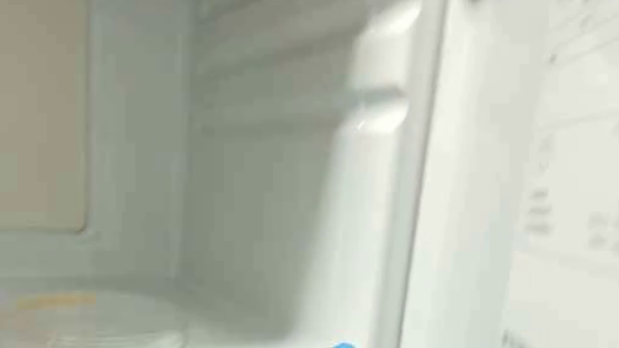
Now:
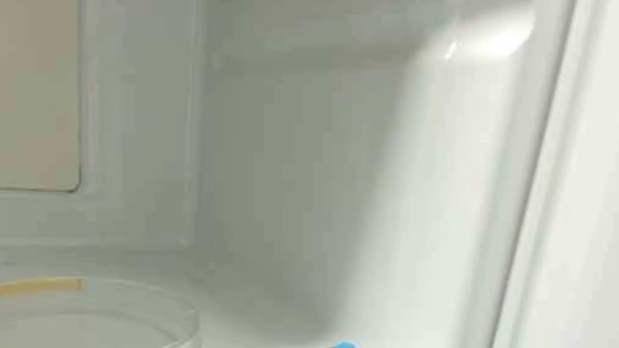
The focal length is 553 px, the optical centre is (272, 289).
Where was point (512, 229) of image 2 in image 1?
[405, 247]
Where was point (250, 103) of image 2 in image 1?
[224, 159]
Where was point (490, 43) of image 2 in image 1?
[383, 122]
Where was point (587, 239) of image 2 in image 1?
[450, 251]
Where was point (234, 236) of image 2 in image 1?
[213, 264]
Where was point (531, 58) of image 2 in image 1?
[408, 132]
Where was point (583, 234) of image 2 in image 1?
[448, 248]
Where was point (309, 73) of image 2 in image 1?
[267, 137]
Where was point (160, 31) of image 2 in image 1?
[151, 103]
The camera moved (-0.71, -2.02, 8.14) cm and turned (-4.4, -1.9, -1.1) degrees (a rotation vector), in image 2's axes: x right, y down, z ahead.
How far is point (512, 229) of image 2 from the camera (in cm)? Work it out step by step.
In image 1: (405, 247)
Lens distortion: small
Without the rotation = (405, 247) rotated by (4.4, 1.9, 1.1) degrees = (427, 206)
Shift in x = 427 - 512 = -85 px
Pixels from centre = 427 - 272 = 155 px
Depth = (focal length * move right - pixels from centre * move ahead) / shift = (553 * (-0.71) - 155 * 8.14) / (-85) = (-392.63 - 1261.7) / (-85) = -1654.33 / (-85) = 19.5 cm
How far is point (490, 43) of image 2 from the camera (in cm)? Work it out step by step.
In image 1: (383, 122)
Lens distortion: small
Without the rotation = (383, 122) rotated by (4.4, 1.9, 1.1) degrees = (409, 75)
Shift in x = 409 - 490 = -81 px
Pixels from centre = 409 - 272 = 137 px
Depth = (focal length * move right - pixels from centre * move ahead) / shift = (553 * (-0.71) - 137 * 8.14) / (-81) = (-392.63 - 1115.18) / (-81) = -1507.81 / (-81) = 18.6 cm
